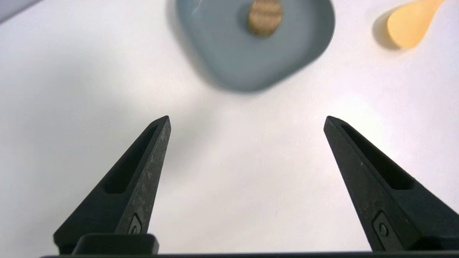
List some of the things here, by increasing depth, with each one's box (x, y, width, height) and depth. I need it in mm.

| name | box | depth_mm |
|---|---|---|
| brown cork | [249, 0, 35, 37] | 222 |
| yellow spoon | [387, 0, 58, 48] | 235 |
| gray tray | [176, 0, 159, 91] | 242 |

